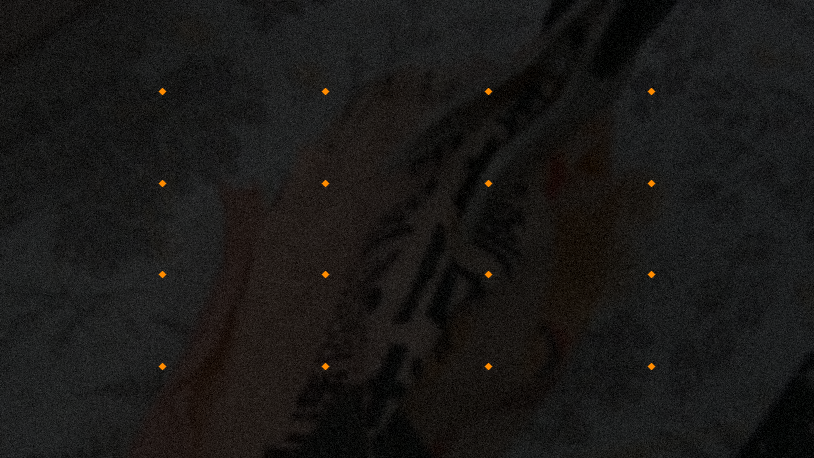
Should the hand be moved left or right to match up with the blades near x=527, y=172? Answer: right
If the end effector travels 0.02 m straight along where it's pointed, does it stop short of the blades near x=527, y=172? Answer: yes
